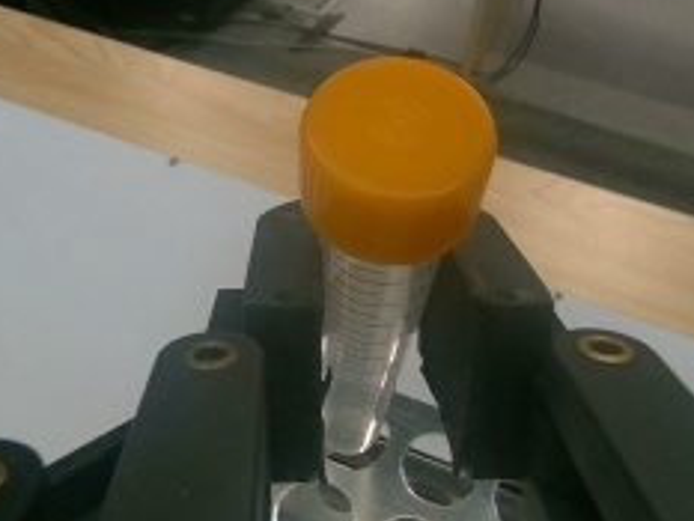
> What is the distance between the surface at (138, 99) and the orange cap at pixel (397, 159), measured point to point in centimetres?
Roughly 37.9 centimeters
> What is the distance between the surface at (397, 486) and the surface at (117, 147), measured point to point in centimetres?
Roughly 25.4 centimeters
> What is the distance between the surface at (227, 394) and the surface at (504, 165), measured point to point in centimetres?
Roughly 33.9 centimeters
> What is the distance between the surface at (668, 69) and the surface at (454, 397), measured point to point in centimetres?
Roughly 187.6 centimeters
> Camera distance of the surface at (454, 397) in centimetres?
Roughly 8.5 centimeters
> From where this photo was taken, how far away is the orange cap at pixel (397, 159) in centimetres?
Roughly 5.8 centimeters
